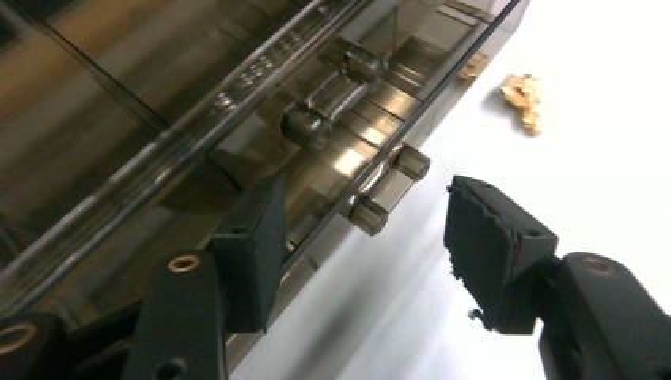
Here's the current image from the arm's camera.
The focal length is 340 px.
the drawer handle at [388, 189] depth ... 11.4 cm
depth reading for the point at [508, 303] ... 6.5 cm
measured depth of the point at [290, 339] ... 15.0 cm
depth of the point at [432, 168] ... 17.9 cm
the drawer handle at [388, 189]–the point at [90, 254] distance ... 8.2 cm
nearer item, the point at [274, 333] vs the point at [59, 284] ... the point at [59, 284]
the point at [632, 159] depth estimate ... 17.1 cm
depth of the point at [90, 254] ... 6.1 cm
